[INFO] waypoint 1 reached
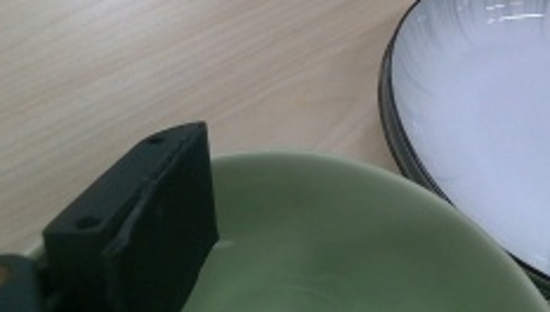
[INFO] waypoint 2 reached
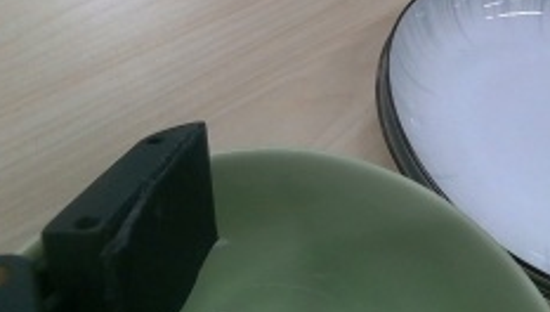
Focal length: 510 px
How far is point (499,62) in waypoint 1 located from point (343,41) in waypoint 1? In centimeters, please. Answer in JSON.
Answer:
{"answer_cm": 8.2}
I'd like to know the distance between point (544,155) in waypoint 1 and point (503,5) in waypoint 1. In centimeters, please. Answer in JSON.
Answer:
{"answer_cm": 8.5}
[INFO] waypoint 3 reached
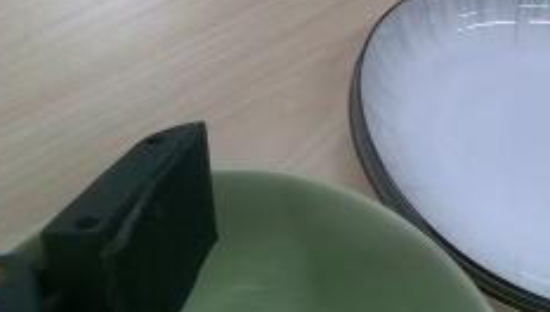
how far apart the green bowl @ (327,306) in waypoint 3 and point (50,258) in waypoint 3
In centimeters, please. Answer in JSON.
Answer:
{"answer_cm": 9.5}
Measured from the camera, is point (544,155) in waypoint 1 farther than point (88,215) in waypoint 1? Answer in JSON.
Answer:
{"answer": true}
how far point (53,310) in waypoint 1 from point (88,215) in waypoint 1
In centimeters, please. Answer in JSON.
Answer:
{"answer_cm": 1.2}
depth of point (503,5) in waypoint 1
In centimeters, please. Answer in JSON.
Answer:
{"answer_cm": 24.8}
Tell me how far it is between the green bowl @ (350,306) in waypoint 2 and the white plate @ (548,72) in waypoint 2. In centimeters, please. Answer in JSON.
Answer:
{"answer_cm": 16.9}
